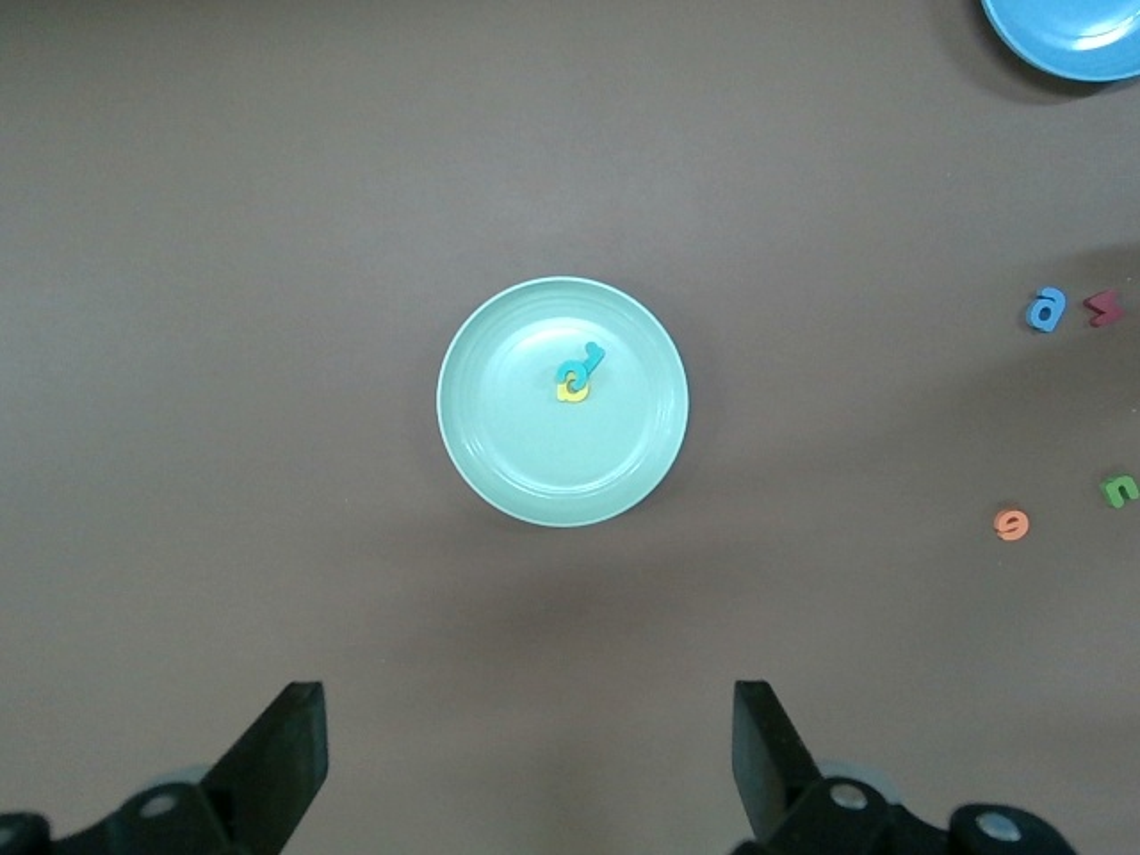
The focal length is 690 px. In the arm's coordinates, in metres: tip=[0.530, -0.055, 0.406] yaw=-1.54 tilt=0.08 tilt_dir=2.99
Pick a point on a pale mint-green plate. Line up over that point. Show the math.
Pale mint-green plate: at (553, 462)
Going straight down, the gripper lands at: (570, 429)
Gap right in the picture: about -0.014 m
Gap up in the picture: about -0.026 m
Picture right, in the arm's axes = (cos(yaw), sin(yaw)) = (cos(-1.54), sin(-1.54)) = (0.031, -1.000)
Picture up, in the arm's axes = (-sin(yaw), cos(yaw)) = (1.000, 0.031)
Move = gap right * picture right + gap up * picture up = -0.014 * (0.031, -1.000) + (-0.026) * (1.000, 0.031) = (-0.026, 0.013) m
Goal = tip + move = (0.530, -0.055) + (-0.026, 0.013) = (0.504, -0.042) m
Length of the move = sqrt((-0.026)^2 + 0.013^2) = 0.029 m
Lined up to begin with (within 0.02 m)? 0.029 >= 0.02, so no
